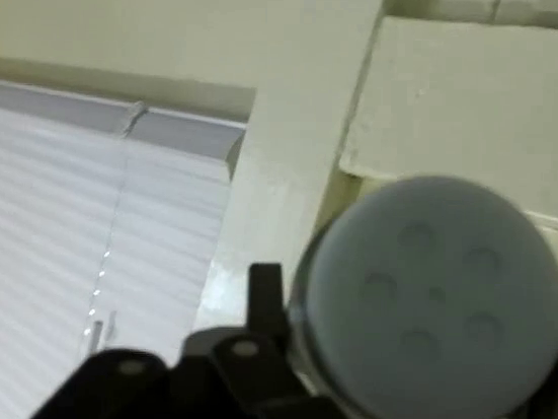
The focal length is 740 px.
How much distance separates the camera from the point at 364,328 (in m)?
0.12

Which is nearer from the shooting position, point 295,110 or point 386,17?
point 386,17

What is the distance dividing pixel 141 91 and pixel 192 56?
0.284ft

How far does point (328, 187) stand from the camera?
1.533 feet

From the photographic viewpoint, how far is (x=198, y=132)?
0.68m

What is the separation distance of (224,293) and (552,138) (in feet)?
0.78

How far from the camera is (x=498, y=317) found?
0.13 meters

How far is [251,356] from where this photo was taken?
0.12 meters

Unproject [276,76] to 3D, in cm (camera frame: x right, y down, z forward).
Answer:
(-0.2, -9.1, 51.5)

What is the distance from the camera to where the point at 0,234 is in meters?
0.92

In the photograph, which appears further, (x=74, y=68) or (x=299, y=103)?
(x=74, y=68)

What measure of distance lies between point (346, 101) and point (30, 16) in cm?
72.8

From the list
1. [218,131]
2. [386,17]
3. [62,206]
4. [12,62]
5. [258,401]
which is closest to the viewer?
[258,401]

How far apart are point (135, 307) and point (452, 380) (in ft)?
2.04

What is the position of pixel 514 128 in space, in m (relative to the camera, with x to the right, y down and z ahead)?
(0.123, -0.042, 0.396)

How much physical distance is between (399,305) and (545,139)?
0.29 meters

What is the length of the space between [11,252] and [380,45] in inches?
23.82

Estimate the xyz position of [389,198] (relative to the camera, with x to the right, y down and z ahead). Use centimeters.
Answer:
(1.9, -0.2, 13.0)

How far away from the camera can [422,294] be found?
0.414 ft

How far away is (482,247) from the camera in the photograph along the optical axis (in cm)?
12.9

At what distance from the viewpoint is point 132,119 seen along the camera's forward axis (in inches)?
29.83

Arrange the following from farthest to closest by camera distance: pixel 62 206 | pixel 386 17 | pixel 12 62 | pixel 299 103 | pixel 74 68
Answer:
pixel 12 62 → pixel 74 68 → pixel 62 206 → pixel 299 103 → pixel 386 17
